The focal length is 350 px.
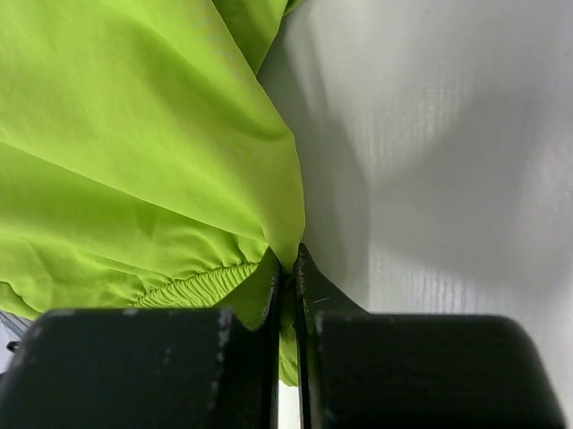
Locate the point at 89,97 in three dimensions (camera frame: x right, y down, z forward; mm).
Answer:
(-85, -50, 147)

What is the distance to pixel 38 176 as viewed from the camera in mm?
184

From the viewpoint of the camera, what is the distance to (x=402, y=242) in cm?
14.0

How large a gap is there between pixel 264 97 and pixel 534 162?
0.298ft

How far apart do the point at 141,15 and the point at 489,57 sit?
12.1cm

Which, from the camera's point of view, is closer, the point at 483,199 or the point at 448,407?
the point at 448,407

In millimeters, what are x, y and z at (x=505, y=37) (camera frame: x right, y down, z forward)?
(63, -52, 101)

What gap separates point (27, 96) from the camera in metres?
0.158

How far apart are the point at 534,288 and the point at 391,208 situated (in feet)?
0.180

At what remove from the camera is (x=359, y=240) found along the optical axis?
0.498 feet

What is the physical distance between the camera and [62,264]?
0.688 feet

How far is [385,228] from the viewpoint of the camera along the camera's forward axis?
0.469ft

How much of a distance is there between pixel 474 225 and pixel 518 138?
0.032 m

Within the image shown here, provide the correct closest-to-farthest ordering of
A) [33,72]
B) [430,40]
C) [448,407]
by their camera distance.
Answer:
[448,407] < [430,40] < [33,72]

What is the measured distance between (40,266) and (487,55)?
0.255m

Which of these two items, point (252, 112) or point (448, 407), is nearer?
point (448, 407)

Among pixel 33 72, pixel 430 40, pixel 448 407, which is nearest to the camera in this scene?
pixel 448 407

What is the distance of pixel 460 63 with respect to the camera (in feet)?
0.359

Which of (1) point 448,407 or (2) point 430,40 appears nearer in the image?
(1) point 448,407

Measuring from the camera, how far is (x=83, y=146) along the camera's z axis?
15.6 centimetres

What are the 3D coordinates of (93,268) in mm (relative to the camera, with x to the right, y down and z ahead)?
(-117, 31, 206)

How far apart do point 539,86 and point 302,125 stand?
84 millimetres

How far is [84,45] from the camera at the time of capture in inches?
5.45
